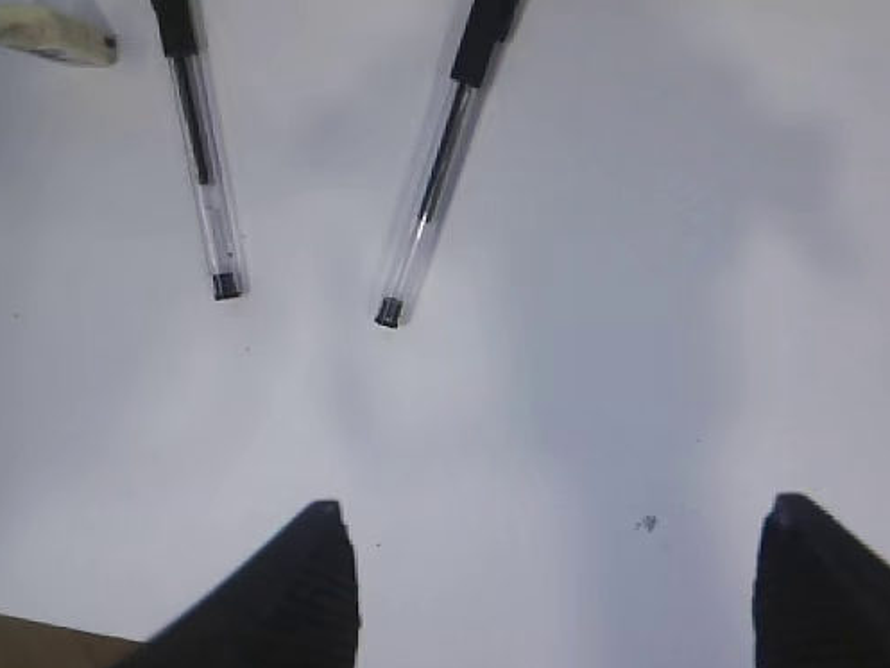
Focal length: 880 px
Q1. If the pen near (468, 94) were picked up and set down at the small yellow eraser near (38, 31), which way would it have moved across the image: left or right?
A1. Left

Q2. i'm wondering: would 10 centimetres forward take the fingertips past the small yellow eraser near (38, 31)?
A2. No

